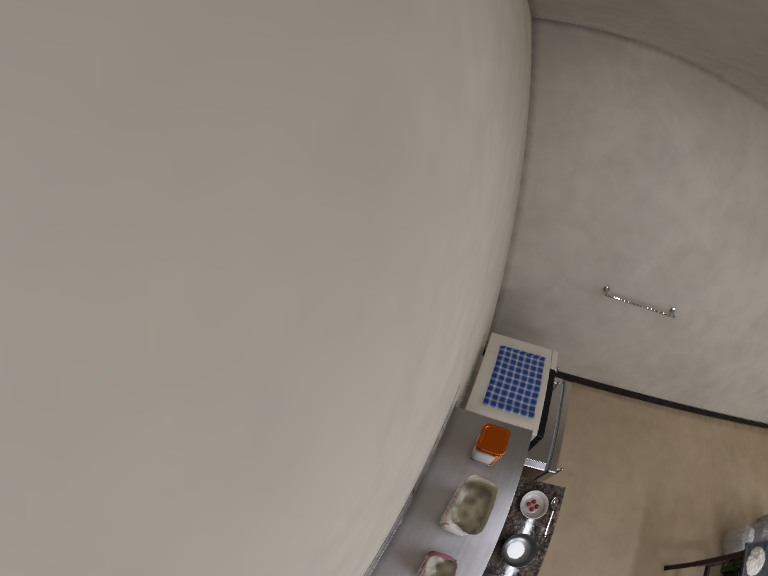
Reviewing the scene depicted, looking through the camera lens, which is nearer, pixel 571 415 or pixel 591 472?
pixel 591 472

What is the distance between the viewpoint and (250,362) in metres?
0.067

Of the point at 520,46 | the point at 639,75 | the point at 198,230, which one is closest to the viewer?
the point at 198,230

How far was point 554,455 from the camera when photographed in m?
1.128

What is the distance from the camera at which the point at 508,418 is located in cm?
106.5

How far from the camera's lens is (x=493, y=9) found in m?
0.198

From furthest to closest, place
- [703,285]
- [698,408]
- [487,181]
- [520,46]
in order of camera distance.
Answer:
1. [698,408]
2. [703,285]
3. [520,46]
4. [487,181]

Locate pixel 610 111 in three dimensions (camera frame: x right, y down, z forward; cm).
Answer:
(109.9, -85.6, 98.4)

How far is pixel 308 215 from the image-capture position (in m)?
0.073

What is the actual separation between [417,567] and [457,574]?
0.337 feet

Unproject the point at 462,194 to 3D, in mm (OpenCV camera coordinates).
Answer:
(61, -73, 222)

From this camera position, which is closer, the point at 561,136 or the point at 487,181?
the point at 487,181

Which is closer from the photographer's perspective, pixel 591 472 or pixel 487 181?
pixel 487 181

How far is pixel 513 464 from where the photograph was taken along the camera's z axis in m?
0.687

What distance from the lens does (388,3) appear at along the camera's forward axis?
6.9 cm

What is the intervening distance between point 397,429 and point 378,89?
0.238 meters

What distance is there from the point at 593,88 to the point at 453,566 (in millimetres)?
1844

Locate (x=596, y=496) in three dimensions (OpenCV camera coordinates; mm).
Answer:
(1595, 1565, 1463)

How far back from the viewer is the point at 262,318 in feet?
0.221

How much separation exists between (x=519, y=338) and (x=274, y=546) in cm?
246.0

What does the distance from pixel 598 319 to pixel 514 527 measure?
152.7 centimetres

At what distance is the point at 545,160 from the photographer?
1.338m

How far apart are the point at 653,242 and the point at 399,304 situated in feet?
6.295
